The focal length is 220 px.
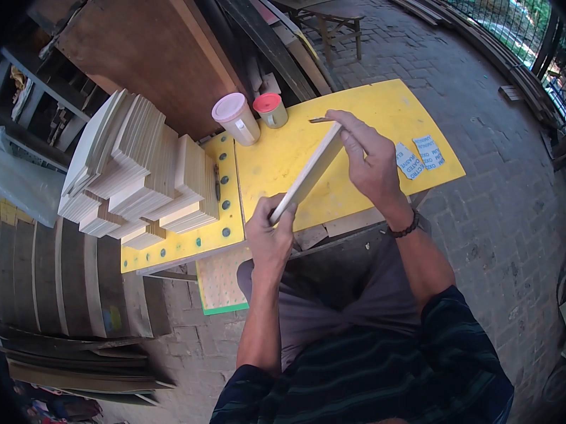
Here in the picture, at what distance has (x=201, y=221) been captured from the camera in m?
0.564

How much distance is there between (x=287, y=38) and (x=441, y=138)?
50.3cm

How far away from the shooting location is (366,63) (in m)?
1.272

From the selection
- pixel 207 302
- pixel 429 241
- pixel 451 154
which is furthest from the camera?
pixel 207 302

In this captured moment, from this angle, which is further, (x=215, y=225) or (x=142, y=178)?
(x=215, y=225)

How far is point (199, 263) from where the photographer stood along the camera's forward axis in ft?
3.190

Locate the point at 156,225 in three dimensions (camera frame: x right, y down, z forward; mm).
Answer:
(-401, 41, 603)

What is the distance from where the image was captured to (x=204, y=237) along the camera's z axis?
58.5 centimetres

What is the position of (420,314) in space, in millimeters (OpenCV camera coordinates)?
(253, 190, 310)

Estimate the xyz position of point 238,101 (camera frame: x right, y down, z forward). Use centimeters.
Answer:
(-11.7, -28.9, 50.7)

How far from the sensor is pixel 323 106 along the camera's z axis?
0.595 meters

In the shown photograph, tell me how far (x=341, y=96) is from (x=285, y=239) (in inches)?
20.76

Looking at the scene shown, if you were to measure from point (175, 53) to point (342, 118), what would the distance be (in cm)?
42.0

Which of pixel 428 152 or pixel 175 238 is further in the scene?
pixel 175 238

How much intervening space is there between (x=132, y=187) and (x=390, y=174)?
0.443 m

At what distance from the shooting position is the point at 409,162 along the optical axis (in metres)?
0.469

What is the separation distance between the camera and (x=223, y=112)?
512mm

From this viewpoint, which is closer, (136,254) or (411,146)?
(411,146)

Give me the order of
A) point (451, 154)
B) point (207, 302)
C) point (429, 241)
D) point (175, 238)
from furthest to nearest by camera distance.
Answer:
point (207, 302)
point (175, 238)
point (451, 154)
point (429, 241)

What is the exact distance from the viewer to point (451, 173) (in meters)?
0.419

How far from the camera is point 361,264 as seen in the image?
96.0cm

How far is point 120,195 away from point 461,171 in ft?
2.617

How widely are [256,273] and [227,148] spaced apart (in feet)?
1.532
